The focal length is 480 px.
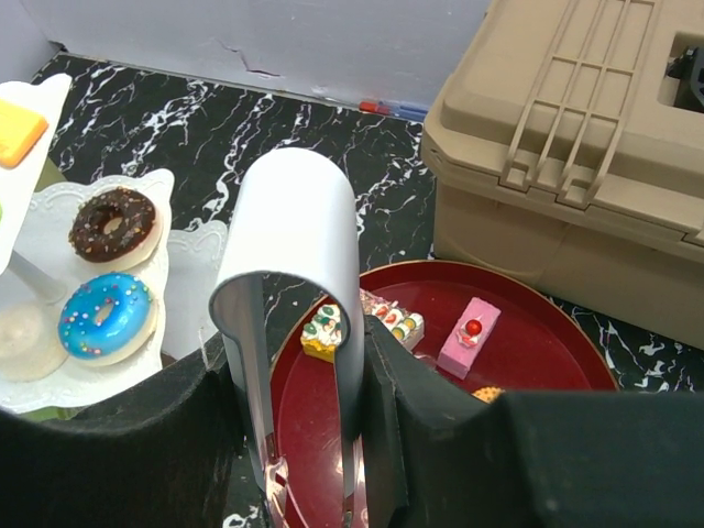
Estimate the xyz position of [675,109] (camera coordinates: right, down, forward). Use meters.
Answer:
(0.200, -0.096, 0.302)

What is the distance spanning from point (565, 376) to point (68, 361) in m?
0.41

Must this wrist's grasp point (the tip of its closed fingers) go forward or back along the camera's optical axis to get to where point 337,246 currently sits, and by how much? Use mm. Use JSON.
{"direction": "back", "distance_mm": 80}

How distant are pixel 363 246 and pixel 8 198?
13.38 inches

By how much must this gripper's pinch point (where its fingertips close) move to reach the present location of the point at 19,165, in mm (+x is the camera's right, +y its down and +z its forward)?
(-171, -74, 108)

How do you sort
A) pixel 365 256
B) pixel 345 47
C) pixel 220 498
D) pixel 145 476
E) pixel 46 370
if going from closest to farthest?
pixel 145 476
pixel 220 498
pixel 46 370
pixel 365 256
pixel 345 47

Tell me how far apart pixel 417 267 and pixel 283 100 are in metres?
0.33

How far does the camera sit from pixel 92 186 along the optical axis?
39.0cm

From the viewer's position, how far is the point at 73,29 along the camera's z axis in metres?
0.73

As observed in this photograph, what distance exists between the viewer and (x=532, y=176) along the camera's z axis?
0.32 m

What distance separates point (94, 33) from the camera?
0.72 metres

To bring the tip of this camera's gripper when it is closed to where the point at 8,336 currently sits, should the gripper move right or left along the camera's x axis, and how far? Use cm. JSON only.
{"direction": "left", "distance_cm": 22.2}

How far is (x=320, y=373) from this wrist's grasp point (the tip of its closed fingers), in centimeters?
30.9

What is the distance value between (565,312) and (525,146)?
0.618 feet

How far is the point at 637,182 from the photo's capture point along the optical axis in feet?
1.01

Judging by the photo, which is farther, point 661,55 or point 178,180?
point 178,180

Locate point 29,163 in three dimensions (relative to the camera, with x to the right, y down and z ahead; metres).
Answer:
(-0.180, -0.056, 0.256)

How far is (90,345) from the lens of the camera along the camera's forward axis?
303 millimetres

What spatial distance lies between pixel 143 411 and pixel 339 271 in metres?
0.04

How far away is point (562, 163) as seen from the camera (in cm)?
31.8

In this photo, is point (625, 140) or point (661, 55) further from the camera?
point (661, 55)

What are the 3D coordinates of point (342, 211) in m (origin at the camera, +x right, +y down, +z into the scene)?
(-0.002, -0.008, 0.073)

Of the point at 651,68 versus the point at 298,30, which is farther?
the point at 298,30

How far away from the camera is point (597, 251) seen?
1.247 feet

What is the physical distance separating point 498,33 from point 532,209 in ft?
0.44

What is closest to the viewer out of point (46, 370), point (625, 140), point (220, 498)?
point (220, 498)

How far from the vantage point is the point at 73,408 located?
0.33m
